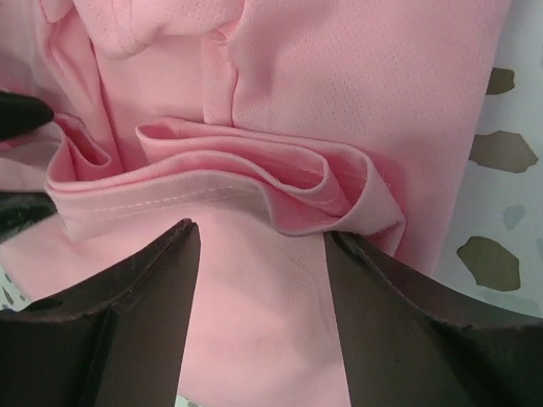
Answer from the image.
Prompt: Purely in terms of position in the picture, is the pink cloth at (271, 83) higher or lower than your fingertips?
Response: In the picture, the pink cloth at (271, 83) appears higher than the fingertips.

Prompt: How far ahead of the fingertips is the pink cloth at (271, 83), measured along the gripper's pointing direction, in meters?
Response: It's 0.03 m.

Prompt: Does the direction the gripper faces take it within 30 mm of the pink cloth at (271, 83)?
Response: no

